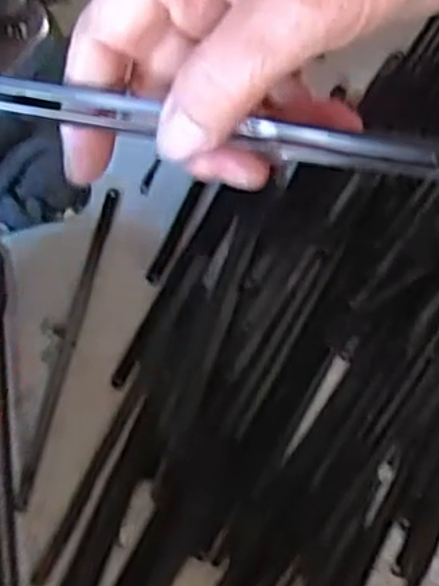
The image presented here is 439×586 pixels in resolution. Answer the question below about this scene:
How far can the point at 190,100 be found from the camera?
22.3 centimetres

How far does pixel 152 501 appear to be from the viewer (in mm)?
245

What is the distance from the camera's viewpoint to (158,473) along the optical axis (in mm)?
248

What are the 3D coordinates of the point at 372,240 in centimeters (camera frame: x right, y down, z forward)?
(4.5, -1.6, 25.6)

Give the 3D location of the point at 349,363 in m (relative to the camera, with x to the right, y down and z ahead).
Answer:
(0.037, 0.020, 0.253)

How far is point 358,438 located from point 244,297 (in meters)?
0.052

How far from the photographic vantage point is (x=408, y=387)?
0.248 m

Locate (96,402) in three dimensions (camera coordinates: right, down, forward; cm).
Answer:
(-3.5, 3.1, 26.3)

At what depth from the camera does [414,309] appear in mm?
252

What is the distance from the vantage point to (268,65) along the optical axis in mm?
211

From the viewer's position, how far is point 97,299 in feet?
0.909

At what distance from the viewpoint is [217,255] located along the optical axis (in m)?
0.270

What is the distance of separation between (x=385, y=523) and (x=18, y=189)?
6.21 inches

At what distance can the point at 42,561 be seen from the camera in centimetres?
24.7

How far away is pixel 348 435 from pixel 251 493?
0.100 feet
